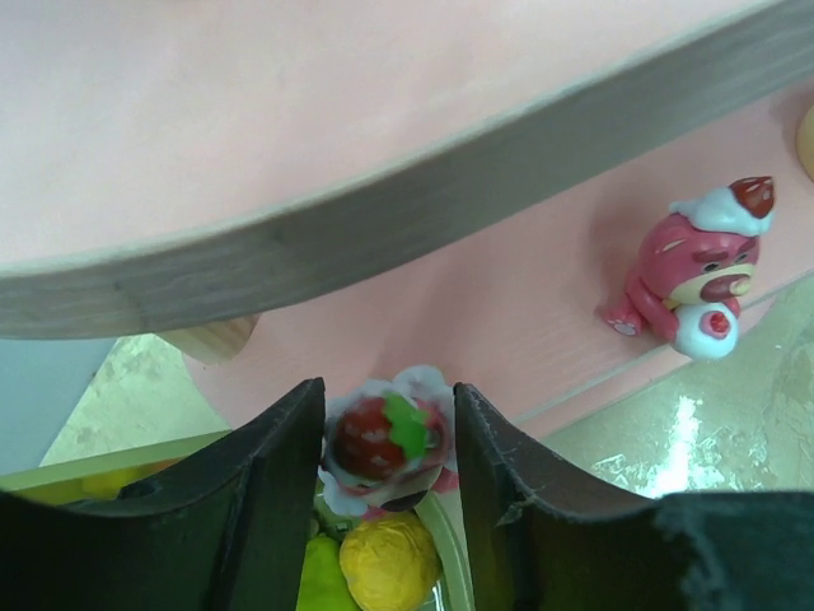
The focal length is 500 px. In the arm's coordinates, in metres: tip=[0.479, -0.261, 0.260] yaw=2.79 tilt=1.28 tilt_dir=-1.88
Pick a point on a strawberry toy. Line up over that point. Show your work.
Strawberry toy: at (382, 439)
Spot straight below the gripper: (387, 391)
Error right in the picture ~ 0.001 m
Error up in the picture ~ -0.015 m
Picture right, in the arm's axes = (cos(yaw), sin(yaw)) = (cos(2.79), sin(2.79)) = (-0.939, 0.344)
Picture up, in the arm's axes = (-sin(yaw), cos(yaw)) = (-0.344, -0.939)
Move = error right * picture right + error up * picture up = 0.001 * (-0.939, 0.344) + (-0.015) * (-0.344, -0.939) = (0.004, 0.014) m
Goal = tip + move = (0.479, -0.261) + (0.004, 0.014) = (0.483, -0.247) m
Length of the move = sqrt(0.004**2 + 0.014**2) = 0.015 m
Lined up before moving (within 0.02 m)? 0.015 < 0.02, so yes
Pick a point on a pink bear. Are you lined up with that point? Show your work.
Pink bear: at (693, 274)
Spot straight below the gripper: (387, 391)
Error right in the picture ~ 0.097 m
Error up in the picture ~ 0.035 m
Picture right, in the arm's axes = (cos(yaw), sin(yaw)) = (cos(2.79), sin(2.79)) = (-0.939, 0.344)
Picture up, in the arm's axes = (-sin(yaw), cos(yaw)) = (-0.344, -0.939)
Move = error right * picture right + error up * picture up = 0.097 * (-0.939, 0.344) + 0.035 * (-0.344, -0.939) = (-0.103, 0.001) m
Goal = tip + move = (0.479, -0.261) + (-0.103, 0.001) = (0.376, -0.260) m
Length of the move = sqrt((-0.103)**2 + 0.001**2) = 0.103 m
Lined up (within 0.02 m)? 0.103 >= 0.02, so no
